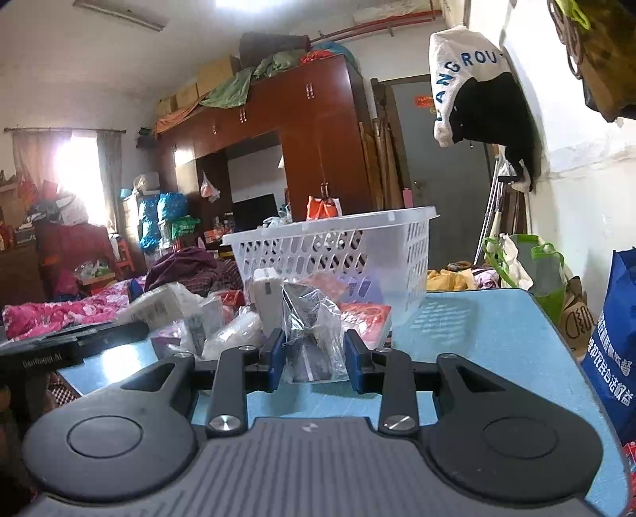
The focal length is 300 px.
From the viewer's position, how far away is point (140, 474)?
0.036m

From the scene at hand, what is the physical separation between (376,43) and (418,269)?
3267 mm

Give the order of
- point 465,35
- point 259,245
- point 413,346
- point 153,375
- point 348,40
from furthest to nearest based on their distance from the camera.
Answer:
point 348,40
point 465,35
point 259,245
point 413,346
point 153,375

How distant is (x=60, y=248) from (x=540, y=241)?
3506mm

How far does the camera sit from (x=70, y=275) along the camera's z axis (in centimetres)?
214.6

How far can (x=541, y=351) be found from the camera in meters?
0.195

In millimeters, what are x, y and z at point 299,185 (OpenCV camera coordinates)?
(-134, -745, 2660)

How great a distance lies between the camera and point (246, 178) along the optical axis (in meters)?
3.434

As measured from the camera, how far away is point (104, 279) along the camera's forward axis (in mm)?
2442

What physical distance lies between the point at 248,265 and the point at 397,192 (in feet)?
8.223

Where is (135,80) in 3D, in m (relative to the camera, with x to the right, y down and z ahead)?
(-2.376, -2.474, 2.838)

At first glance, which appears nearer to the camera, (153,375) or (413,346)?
(153,375)

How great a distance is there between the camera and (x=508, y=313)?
0.288 metres

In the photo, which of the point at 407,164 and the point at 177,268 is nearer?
the point at 177,268

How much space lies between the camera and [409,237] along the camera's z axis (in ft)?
1.005

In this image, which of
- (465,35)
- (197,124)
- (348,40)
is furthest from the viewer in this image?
(197,124)

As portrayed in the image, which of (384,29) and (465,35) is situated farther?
(384,29)

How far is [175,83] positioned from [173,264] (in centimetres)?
330.7

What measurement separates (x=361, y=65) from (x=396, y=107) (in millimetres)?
748

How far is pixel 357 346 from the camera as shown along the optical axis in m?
0.113

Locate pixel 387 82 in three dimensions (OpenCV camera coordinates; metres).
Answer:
(0.751, -1.875, 2.547)

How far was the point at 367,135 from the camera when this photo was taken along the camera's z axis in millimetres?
2476

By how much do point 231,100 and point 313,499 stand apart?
3.323 meters
